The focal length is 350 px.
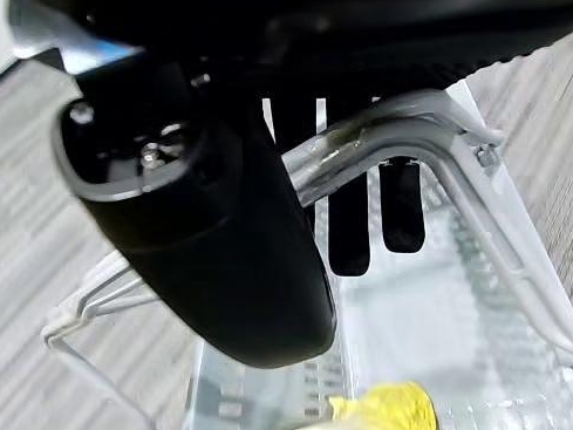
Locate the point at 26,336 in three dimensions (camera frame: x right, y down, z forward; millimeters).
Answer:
(-648, 304, 960)

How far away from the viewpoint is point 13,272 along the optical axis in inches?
43.79

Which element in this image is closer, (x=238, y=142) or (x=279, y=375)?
(x=238, y=142)

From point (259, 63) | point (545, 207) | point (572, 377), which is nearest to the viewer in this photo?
point (259, 63)

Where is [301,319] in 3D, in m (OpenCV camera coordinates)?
(0.003, 0.022, 0.077)

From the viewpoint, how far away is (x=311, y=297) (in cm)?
7.6

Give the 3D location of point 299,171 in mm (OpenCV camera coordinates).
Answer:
(3, -11, 91)

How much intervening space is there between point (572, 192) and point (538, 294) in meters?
0.613

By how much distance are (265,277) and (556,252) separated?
2.096 ft

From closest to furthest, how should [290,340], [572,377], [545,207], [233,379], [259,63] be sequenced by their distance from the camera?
[259,63] → [290,340] → [572,377] → [233,379] → [545,207]

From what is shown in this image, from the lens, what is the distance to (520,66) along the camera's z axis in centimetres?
72.3

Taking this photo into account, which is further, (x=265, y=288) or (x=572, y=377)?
(x=572, y=377)

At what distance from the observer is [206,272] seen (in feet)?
0.209

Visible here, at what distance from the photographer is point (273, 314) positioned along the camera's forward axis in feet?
0.239

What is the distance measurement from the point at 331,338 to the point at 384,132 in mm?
51

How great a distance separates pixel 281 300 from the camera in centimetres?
7.2

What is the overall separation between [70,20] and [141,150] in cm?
2.1

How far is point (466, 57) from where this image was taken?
2.28 inches

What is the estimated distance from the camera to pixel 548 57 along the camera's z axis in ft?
2.311

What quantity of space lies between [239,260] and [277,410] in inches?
10.30

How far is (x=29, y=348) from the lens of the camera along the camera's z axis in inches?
36.74

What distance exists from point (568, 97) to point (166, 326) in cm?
94.7

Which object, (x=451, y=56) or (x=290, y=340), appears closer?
(x=451, y=56)
